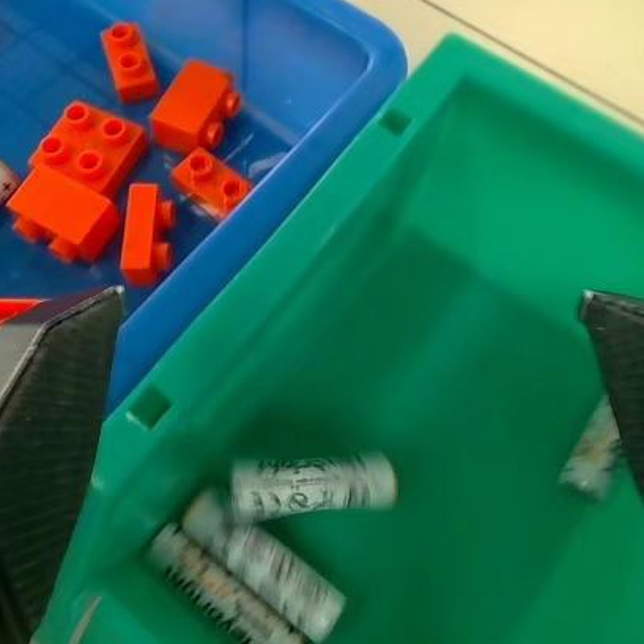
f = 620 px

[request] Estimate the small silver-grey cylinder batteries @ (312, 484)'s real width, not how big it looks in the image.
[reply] roughly 0.6 in
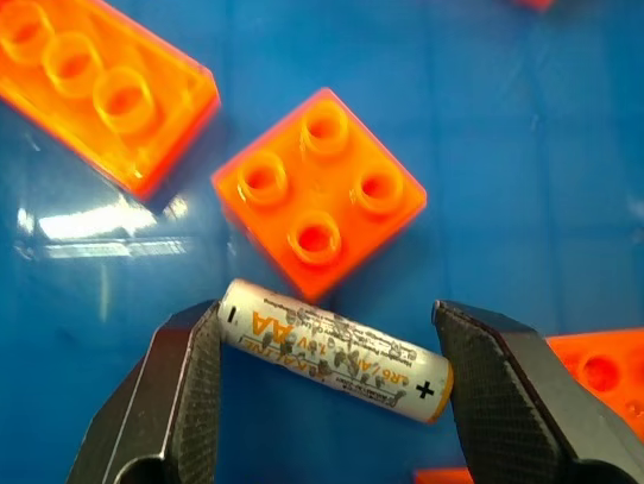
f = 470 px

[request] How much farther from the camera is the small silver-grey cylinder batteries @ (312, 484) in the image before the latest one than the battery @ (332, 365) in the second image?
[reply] 3.4 in
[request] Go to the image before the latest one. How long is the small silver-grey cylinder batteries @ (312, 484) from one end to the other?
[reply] roughly 2.0 in
